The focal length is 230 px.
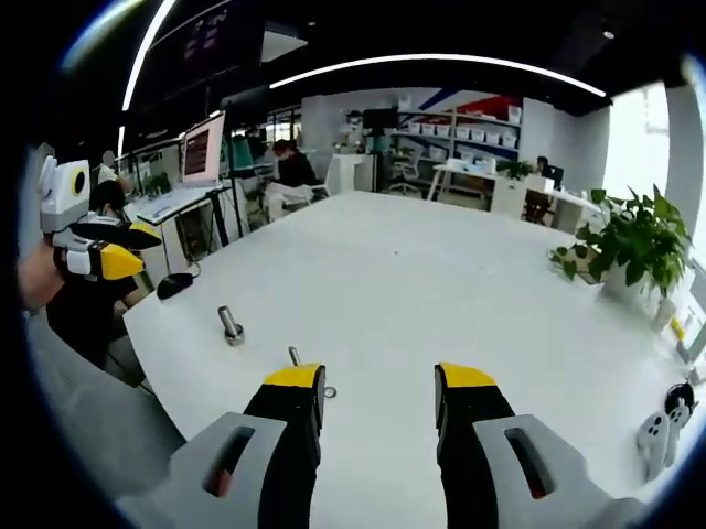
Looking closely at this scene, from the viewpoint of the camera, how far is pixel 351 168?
3.71 meters

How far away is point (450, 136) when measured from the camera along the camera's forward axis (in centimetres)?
453.9

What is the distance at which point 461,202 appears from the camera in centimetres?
392.3

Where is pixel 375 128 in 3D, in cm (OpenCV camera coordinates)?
(7.4, -250.0, 380.2)

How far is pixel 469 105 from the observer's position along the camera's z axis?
4149mm

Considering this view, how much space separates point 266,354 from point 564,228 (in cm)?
377.7

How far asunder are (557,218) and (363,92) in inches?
209.09

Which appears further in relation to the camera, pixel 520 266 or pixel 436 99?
pixel 436 99

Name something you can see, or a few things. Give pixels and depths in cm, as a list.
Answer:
- thin stud (293,355): 25.3 cm
- thicker bolt (228,325): 30.0 cm
- white tabletop (441,274): 50.7 cm

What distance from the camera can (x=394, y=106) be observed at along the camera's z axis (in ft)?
15.78

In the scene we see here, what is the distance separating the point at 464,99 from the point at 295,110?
4624 millimetres

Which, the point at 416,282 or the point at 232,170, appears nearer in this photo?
the point at 416,282

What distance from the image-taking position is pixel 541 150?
365.6 cm

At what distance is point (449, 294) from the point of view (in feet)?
1.46

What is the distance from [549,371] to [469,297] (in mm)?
225

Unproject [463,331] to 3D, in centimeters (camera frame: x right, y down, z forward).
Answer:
(15.5, 11.4, 35.8)

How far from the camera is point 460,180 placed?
14.559ft

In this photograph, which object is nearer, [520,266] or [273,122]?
[520,266]
